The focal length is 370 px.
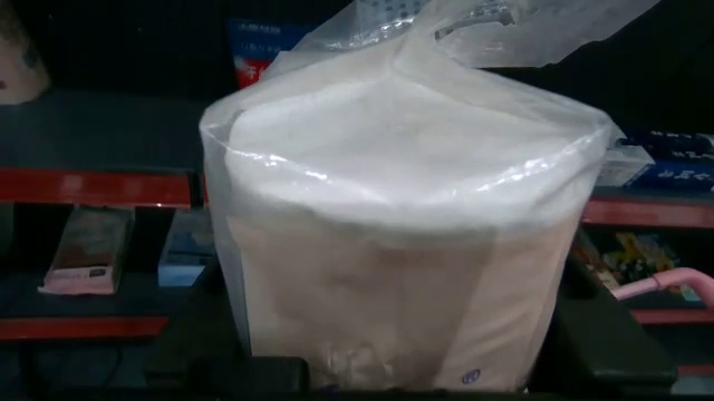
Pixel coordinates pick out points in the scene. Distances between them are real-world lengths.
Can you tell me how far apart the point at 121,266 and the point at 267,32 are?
62.8cm

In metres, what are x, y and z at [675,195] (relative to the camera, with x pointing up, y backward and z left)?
(0.008, -0.546, -0.481)

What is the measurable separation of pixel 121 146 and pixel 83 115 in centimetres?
7.9

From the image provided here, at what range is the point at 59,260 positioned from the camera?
0.705 m

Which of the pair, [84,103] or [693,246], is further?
[693,246]

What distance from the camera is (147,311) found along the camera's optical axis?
0.714 metres

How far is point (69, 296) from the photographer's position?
704 millimetres

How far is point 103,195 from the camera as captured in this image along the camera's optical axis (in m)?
0.417

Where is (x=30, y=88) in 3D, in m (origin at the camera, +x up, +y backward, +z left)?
(0.135, -0.445, 0.384)

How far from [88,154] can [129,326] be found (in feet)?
1.439

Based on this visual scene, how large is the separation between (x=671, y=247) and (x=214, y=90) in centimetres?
119.4

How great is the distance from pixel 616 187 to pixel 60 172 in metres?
0.716

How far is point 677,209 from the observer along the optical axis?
1.796ft

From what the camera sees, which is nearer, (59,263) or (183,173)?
(183,173)

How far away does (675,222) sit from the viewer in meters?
0.557

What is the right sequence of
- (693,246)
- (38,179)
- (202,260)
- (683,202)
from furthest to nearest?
1. (693,246)
2. (202,260)
3. (683,202)
4. (38,179)

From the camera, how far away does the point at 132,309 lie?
2.333ft

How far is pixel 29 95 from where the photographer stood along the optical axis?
17.63 inches

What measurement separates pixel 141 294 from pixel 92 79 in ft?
1.395

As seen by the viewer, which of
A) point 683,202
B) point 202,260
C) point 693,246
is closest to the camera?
point 683,202

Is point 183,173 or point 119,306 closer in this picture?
point 183,173

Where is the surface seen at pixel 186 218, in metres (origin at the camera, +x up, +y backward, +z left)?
(-0.038, -0.784, 0.349)

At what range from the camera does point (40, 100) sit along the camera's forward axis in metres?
0.462
